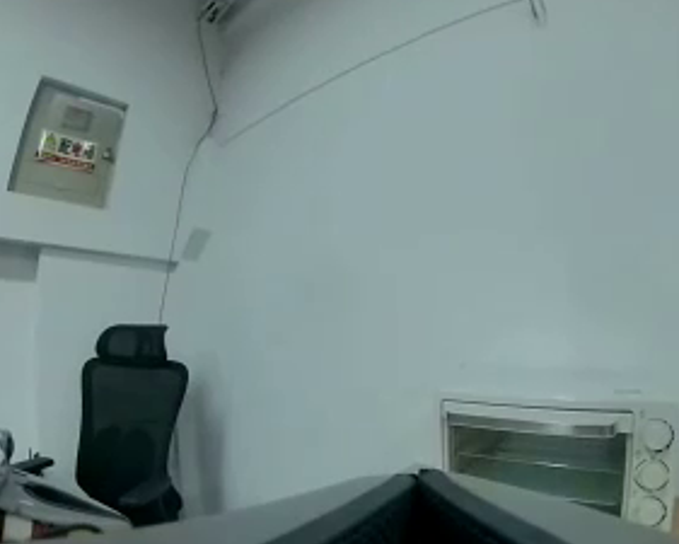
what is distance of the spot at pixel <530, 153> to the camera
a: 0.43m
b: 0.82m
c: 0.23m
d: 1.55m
b
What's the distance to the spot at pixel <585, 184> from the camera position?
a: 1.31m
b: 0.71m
b
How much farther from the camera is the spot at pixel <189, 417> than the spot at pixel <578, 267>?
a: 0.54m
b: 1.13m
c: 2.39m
b
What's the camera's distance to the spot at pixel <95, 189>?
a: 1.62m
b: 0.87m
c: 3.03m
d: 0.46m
a
